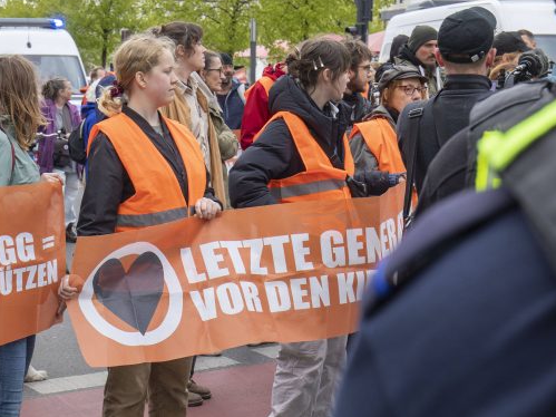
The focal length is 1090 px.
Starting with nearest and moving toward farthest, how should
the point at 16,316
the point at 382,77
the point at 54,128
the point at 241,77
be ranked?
the point at 16,316, the point at 382,77, the point at 54,128, the point at 241,77

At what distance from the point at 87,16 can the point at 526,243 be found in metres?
52.6

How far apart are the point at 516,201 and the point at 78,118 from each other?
14026 millimetres

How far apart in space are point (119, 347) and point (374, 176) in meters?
1.82

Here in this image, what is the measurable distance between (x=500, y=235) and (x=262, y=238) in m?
4.78

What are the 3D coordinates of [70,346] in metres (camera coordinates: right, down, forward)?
(-1.58, 1.05, 8.26)

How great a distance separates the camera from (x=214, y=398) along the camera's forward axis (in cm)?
711

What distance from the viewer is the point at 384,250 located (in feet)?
19.9

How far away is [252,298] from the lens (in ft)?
18.1

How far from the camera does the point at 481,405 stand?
769 millimetres

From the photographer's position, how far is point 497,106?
334cm

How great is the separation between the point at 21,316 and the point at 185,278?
869 mm

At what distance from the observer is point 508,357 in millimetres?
758

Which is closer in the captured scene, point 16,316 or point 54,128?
point 16,316

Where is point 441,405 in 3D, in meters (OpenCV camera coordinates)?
(0.12, 0.14, 0.79)

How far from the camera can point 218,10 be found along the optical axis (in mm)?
41082

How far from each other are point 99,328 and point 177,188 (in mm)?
752

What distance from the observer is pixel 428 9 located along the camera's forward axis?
13795mm

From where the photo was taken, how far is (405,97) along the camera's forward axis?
23.2 feet

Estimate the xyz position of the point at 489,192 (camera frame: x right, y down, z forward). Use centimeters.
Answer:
(16, -1, 85)

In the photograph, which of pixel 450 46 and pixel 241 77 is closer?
pixel 450 46

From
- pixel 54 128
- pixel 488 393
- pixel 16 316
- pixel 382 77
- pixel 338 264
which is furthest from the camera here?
pixel 54 128

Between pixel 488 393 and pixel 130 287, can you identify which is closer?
pixel 488 393
